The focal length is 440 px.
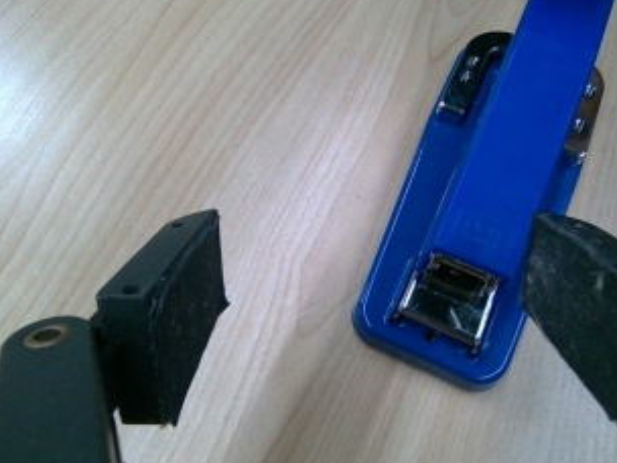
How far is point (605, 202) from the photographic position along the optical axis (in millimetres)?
155

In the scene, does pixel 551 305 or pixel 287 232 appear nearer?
pixel 551 305

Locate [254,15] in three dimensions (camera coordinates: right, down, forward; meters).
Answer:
(-0.025, -0.101, 0.206)

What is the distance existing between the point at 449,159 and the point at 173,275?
0.11 m

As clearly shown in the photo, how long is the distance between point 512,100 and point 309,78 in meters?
0.09

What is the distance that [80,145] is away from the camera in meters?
0.18

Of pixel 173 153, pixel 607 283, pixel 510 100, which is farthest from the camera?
pixel 173 153

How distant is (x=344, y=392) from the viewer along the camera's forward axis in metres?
0.14

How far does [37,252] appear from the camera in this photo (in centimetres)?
16.3

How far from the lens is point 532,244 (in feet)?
0.30

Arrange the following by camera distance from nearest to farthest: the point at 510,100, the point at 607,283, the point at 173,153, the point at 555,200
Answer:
the point at 607,283, the point at 510,100, the point at 555,200, the point at 173,153

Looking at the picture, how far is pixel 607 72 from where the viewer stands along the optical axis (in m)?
0.18

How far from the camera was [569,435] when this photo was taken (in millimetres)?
126

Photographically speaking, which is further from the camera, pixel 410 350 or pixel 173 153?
pixel 173 153

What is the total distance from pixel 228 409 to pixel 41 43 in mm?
187

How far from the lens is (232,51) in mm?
197

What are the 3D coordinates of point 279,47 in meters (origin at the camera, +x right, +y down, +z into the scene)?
(-0.013, -0.082, 0.197)

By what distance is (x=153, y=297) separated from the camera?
0.07m

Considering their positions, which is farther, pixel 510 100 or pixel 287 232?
pixel 287 232

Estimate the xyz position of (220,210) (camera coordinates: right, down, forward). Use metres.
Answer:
(-0.032, -0.008, 0.165)

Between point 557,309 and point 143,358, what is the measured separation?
7.6cm

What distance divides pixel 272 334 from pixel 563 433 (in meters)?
0.09

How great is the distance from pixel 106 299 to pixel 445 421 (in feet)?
0.35
